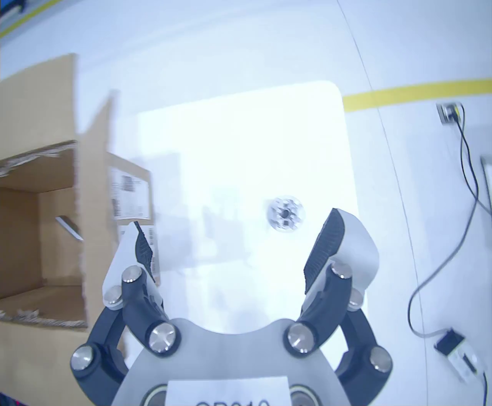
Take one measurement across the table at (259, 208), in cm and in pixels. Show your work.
Physical span ~ 39.0 cm
Opposite edges: (156, 227), (355, 191)
Span in pixels = sqrt((355 - 156)**2 + (227 - 191)**2) = 202 px
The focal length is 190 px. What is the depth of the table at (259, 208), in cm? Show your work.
Distance = focal length * physical span / span in pixels = 190 * 39.0 / 202 = 36.7 cm
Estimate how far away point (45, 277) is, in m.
0.411
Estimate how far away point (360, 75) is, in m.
0.944
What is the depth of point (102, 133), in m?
0.224
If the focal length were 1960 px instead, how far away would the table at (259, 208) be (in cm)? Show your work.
Distance = focal length * physical span / span in pixels = 1960 * 39.0 / 202 = 378.4 cm
